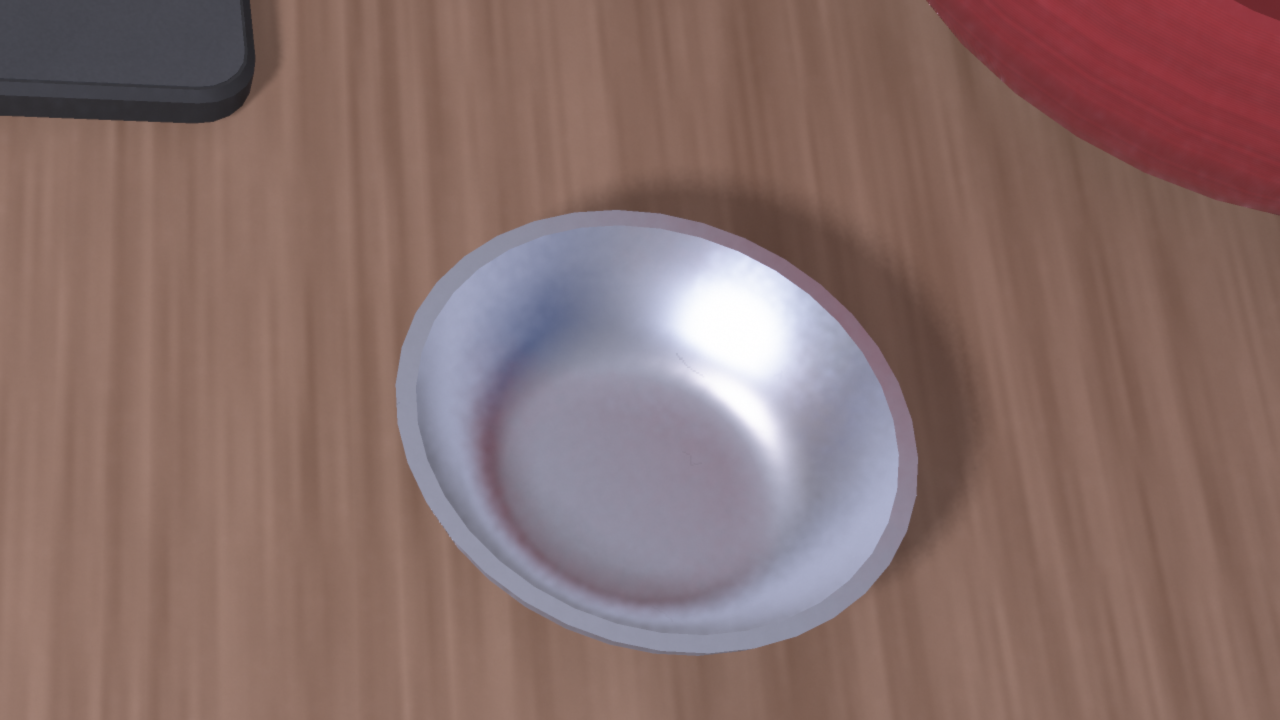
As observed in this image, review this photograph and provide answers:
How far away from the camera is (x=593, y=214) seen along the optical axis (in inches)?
20.08

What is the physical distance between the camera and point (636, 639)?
466mm

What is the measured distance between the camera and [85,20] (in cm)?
52.5

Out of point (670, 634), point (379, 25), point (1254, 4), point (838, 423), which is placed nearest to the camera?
point (670, 634)

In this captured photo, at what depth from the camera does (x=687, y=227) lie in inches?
20.20

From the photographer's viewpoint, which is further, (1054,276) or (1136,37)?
(1054,276)

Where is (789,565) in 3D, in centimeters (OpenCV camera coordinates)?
(2.2, 3.1, 49.7)

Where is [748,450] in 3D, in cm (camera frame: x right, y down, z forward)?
(1.7, 1.4, 51.1)

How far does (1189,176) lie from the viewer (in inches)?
20.67

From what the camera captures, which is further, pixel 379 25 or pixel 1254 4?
pixel 1254 4

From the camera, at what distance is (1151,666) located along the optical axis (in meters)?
0.510

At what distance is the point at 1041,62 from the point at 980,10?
0.012 meters

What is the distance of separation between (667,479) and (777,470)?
0.058 ft

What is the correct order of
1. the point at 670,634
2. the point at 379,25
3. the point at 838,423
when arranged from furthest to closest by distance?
the point at 379,25 > the point at 838,423 > the point at 670,634

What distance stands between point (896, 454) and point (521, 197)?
0.264ft

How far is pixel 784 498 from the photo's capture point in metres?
0.506

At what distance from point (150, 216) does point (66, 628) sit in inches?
3.01

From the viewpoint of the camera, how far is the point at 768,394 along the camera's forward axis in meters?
0.514

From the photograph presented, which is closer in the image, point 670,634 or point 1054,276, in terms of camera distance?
point 670,634

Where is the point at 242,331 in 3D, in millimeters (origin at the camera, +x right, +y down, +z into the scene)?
(-61, -4, 507)

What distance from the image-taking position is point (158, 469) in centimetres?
48.9

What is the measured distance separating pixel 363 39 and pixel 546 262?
2.50 inches

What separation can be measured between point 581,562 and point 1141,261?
124 millimetres
